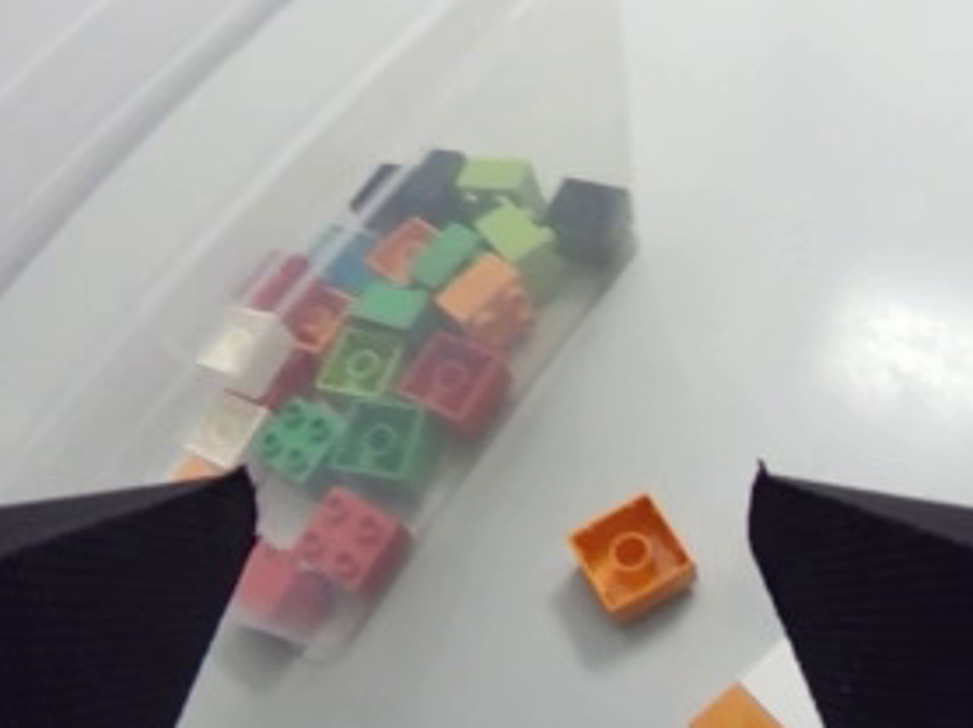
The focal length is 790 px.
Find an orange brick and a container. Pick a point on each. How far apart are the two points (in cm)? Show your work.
Orange brick: at (631, 558), depth ≈ 25.3 cm
Container: at (113, 103), depth ≈ 29.0 cm
Gap across the image ≈ 26.1 cm
Depth gap = 29.0 - 25.3 = 3.7 cm
Total distance = √(gap across the image² + depth gap²) = √(26.1² + 3.7²) = 26.4 cm
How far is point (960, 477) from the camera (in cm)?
24.2
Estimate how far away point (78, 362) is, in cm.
30.1
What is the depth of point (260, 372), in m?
0.19
